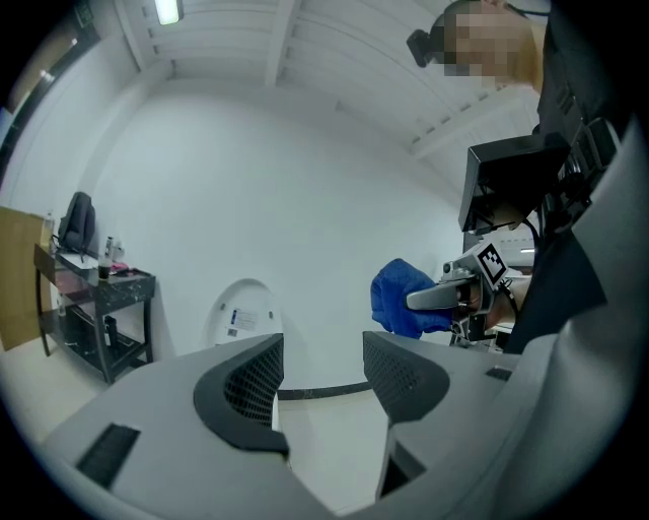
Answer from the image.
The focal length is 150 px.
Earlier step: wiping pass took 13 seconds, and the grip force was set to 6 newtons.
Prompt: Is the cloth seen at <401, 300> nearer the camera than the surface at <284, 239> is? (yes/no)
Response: yes

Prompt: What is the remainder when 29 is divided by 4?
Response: The remainder is 1.

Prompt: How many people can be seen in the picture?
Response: Just one

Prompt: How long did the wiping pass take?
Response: The wiping pass took 13 seconds.

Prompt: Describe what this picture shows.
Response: A wide-angle view over a grey gripper shows a white room with a rounded white lid-like shape, a dark side table on the left, and a person on the right with a device holding a blue cloth.

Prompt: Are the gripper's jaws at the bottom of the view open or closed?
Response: They are open

